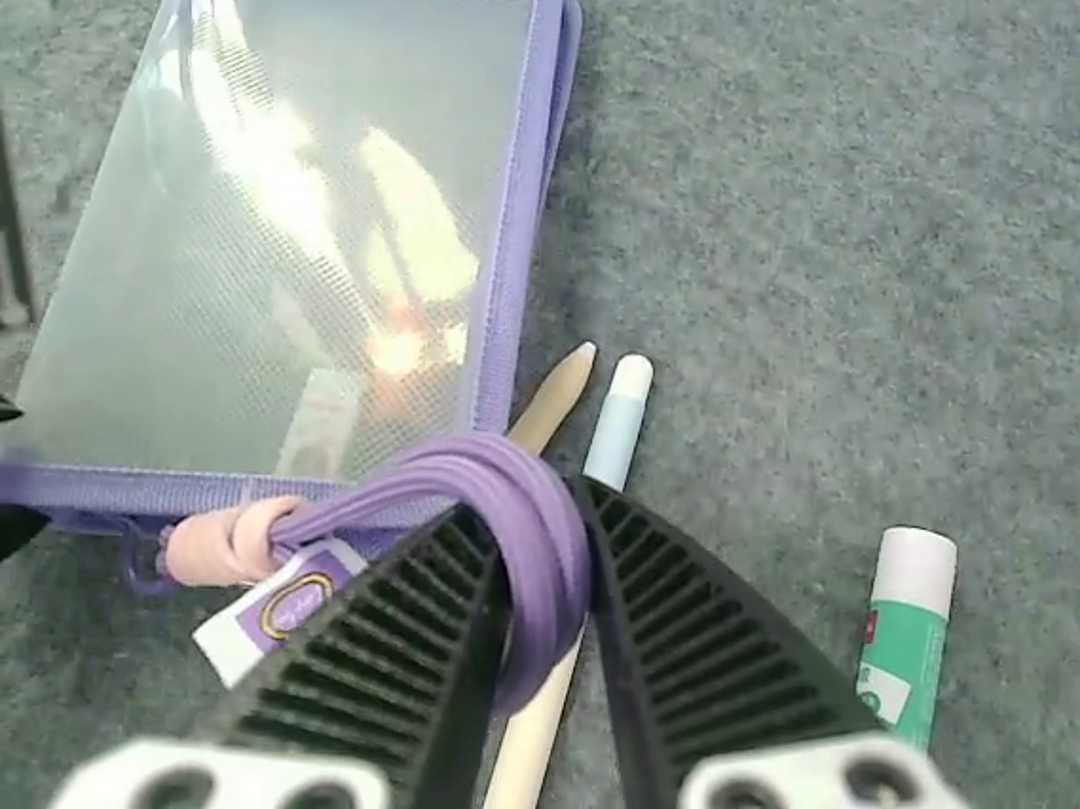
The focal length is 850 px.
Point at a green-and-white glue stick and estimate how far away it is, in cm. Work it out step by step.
Pixel: (917, 561)
Edge pixels: (864, 630), (944, 643)
Apparent size = √((944 - 864)² + (643 - 630)²) = 81 px
Physical size ≈ 2.0 cm
Distance from the camera = focal length · physical size / apparent size = 850 · 2.0 / 81 = 21.0 cm
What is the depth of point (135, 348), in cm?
24.2
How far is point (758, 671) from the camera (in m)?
0.091
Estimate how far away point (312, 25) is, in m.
0.295
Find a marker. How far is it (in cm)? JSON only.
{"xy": [521, 766], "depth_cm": 20.5}
